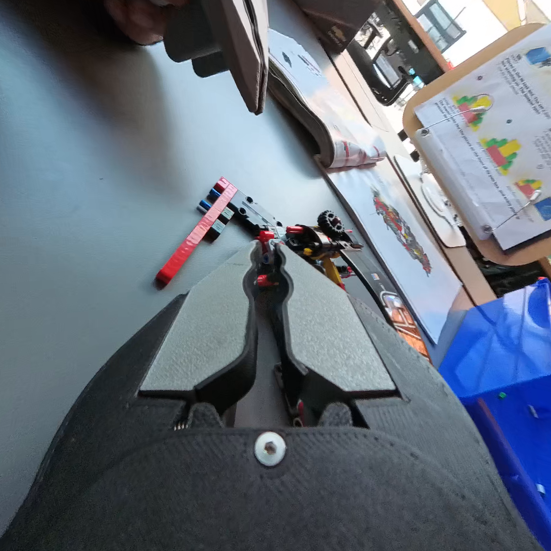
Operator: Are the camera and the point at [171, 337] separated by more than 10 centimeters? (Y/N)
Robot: N
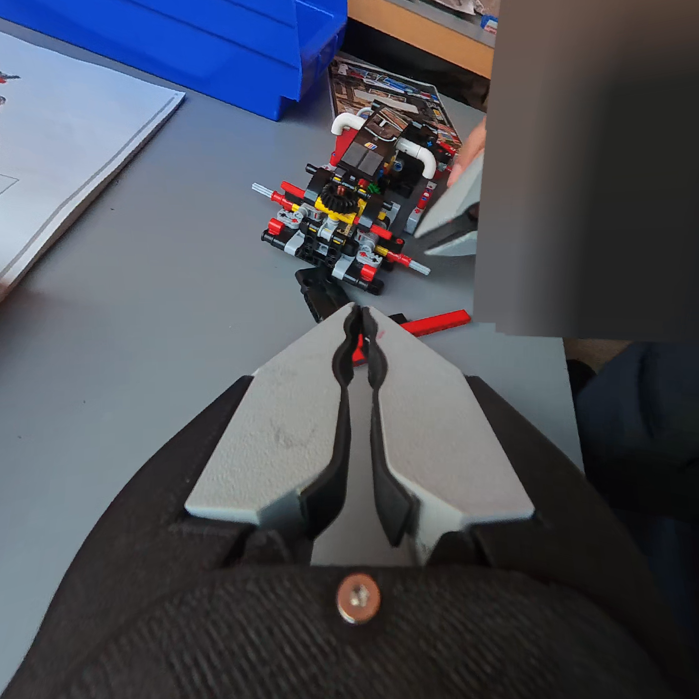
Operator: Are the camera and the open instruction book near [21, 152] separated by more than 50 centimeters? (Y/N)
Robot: N
